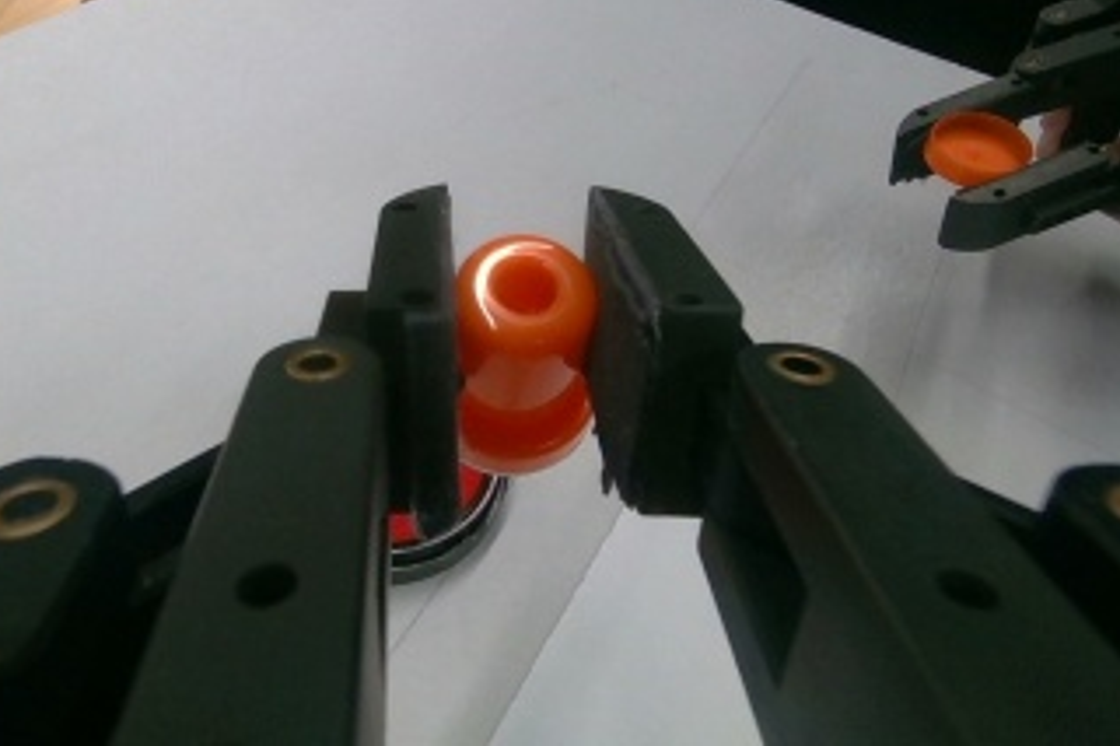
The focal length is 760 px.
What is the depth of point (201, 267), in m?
0.259
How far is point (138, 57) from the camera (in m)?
0.332
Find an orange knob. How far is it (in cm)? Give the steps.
Location: (523, 281)
Edges: (526, 236), (526, 471)
Apparent span = 471 - 236 = 235 px
Real span ~ 3.3 cm
Depth = focal length * real span / apparent span = 760 * 3.3 / 235 = 10.7 cm
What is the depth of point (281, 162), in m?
0.300
